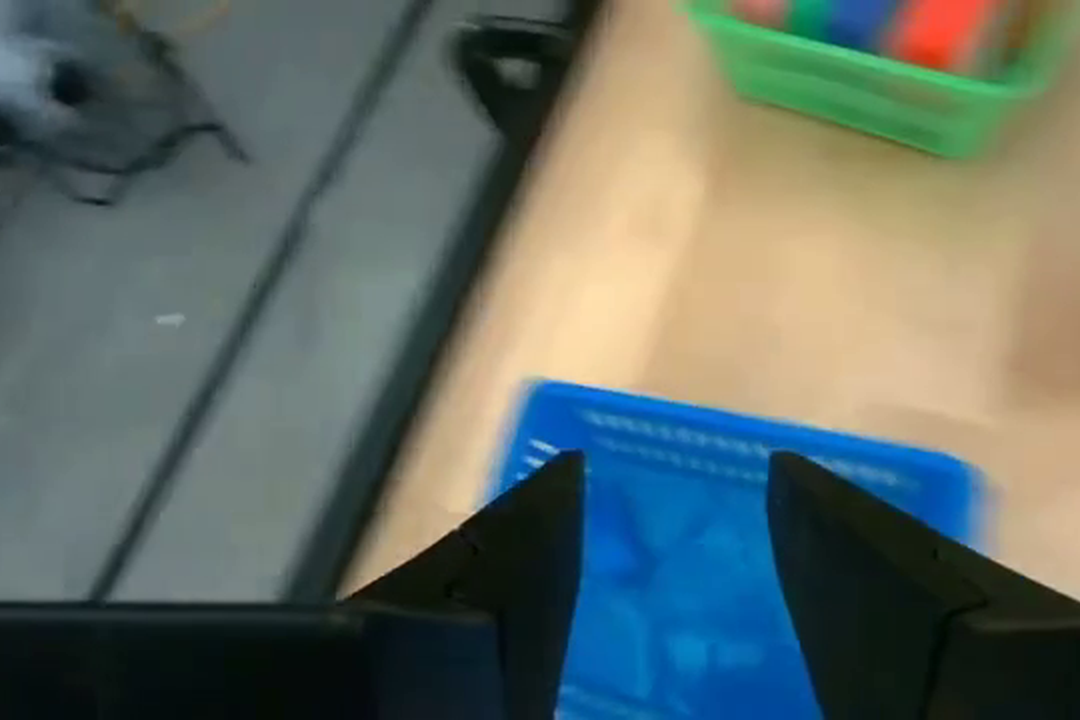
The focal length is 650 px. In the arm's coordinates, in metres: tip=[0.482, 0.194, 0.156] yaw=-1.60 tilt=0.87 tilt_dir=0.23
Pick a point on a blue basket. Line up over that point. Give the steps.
Blue basket: pixel (739, 529)
Going straight down, the gripper lands at: (763, 601)
Offset right in the image ≈ -0.007 m
Offset up in the image ≈ 0.028 m
Image right, in the arm's axes = (cos(yaw), sin(yaw)) = (cos(-1.60), sin(-1.60)) = (-0.029, -1.000)
Image up, in the arm's axes = (-sin(yaw), cos(yaw)) = (1.000, -0.029)
Move = offset right × image right + offset up × image up = -0.007 × (-0.029, -1.000) + 0.028 × (1.000, -0.029) = (0.028, 0.006) m
Goal = tip + move = (0.482, 0.194) + (0.028, 0.006) = (0.510, 0.200) m
Distance to move = √(0.028² + 0.006²) = 0.029 m
Lined up to begin with (within 0.02 m)? 0.029 ≥ 0.02, so no
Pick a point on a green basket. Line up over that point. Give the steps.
Green basket: pixel (869, 91)
Going straight down, the gripper lands at: (763, 601)
Offset right in the image ≈ 0.069 m
Offset up in the image ≈ 0.197 m
Image right, in the arm's axes = (cos(yaw), sin(yaw)) = (cos(-1.60), sin(-1.60)) = (-0.029, -1.000)
Image up, in the arm's axes = (-sin(yaw), cos(yaw)) = (1.000, -0.029)
Move = offset right × image right + offset up × image up = 0.069 × (-0.029, -1.000) + 0.197 × (1.000, -0.029) = (0.195, -0.075) m
Goal = tip + move = (0.482, 0.194) + (0.195, -0.075) = (0.677, 0.119) m
Distance to move = √(0.195² + (-0.075)²) = 0.209 m
Lined up to begin with (within 0.02 m)? 0.209 ≥ 0.02, so no
